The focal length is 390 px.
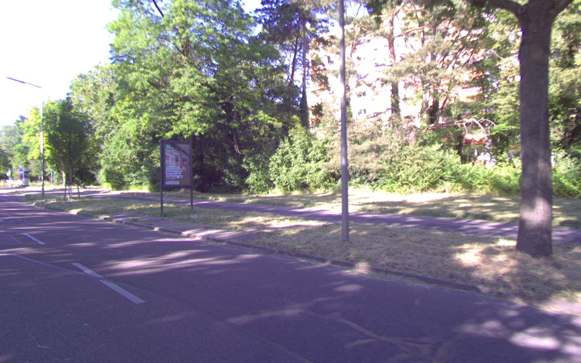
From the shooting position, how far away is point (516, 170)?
74.6ft

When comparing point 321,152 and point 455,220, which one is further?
point 321,152

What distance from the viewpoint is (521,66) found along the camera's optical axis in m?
6.28

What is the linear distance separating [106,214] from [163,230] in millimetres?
6275

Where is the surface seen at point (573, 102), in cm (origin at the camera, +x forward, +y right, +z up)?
(2000, 1466, 400)

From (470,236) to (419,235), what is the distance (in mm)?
1094

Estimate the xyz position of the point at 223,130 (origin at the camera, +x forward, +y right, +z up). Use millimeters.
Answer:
(29261, -5022, 3772)

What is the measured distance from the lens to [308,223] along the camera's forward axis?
12.4m

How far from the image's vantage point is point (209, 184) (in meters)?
33.3

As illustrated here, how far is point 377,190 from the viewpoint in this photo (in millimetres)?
22680

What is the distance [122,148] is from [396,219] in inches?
1083

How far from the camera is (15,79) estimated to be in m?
28.8

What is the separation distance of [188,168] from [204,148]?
11812 mm

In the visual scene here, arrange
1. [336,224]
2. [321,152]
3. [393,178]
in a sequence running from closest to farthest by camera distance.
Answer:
1. [336,224]
2. [393,178]
3. [321,152]

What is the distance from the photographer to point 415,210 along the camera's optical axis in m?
14.4

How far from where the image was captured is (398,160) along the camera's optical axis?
2147 cm

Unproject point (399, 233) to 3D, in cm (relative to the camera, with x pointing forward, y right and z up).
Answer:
(885, 249, -116)

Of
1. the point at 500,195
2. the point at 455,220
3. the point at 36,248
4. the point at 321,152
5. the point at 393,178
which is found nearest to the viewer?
the point at 36,248

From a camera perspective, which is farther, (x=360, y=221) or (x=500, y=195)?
(x=500, y=195)

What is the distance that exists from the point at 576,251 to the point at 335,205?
10.5m

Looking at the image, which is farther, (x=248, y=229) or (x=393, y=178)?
(x=393, y=178)

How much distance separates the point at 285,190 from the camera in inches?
1050

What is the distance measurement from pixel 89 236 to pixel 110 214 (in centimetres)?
711
